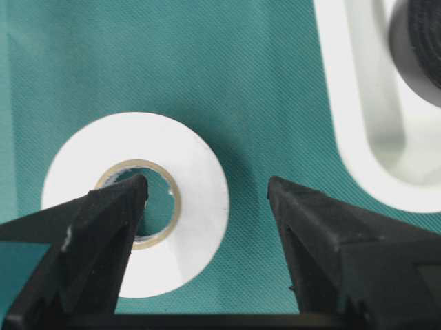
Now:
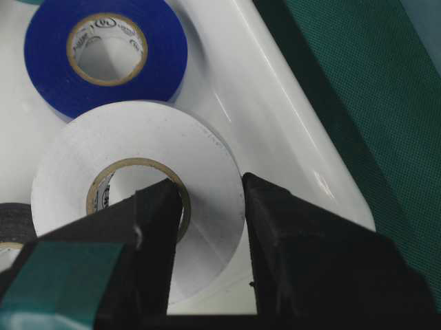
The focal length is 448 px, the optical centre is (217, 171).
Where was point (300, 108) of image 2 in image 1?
out of view
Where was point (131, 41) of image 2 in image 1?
out of view
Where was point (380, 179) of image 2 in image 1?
out of view
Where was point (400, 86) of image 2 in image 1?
out of view
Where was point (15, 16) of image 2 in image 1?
out of view
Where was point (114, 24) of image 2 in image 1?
out of view
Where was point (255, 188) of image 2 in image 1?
on the gripper
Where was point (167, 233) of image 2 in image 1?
on the gripper
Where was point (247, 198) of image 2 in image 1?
on the gripper
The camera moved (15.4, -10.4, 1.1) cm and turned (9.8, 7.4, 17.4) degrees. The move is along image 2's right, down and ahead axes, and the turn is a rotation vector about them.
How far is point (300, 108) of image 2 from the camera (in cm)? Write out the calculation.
Match in image 1: out of view, so can't triangulate
Depth by eye: about 19.6 cm
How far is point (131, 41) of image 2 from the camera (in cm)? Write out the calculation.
Match in image 1: out of view, so can't triangulate
Depth by eye: about 22.6 cm
